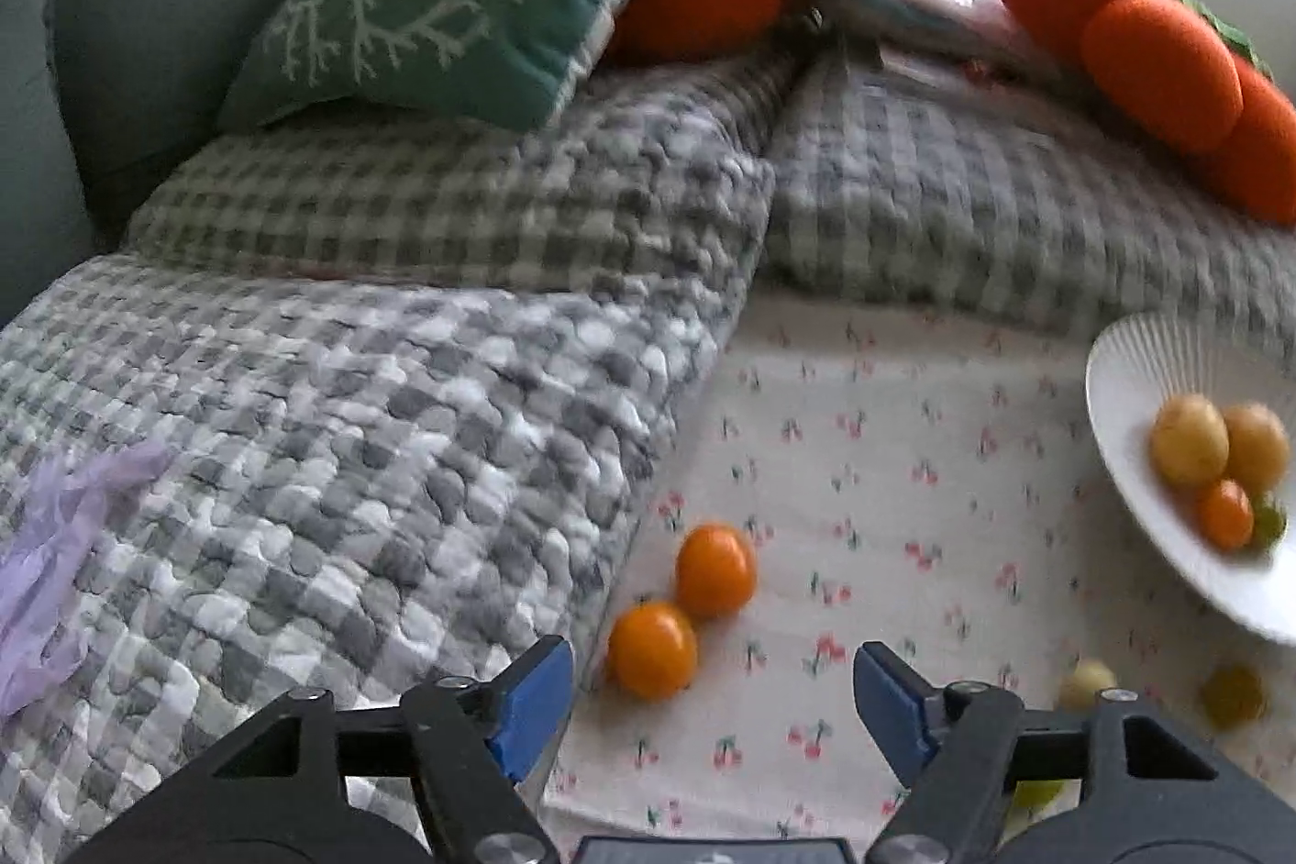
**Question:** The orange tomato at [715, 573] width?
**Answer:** Somewhere near 3.1 cm.

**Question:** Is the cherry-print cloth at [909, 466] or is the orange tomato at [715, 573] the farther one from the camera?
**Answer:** I'd go with the cherry-print cloth.

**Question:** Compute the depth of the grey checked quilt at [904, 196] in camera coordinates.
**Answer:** Roughly 35.2 cm from the viewpoint.

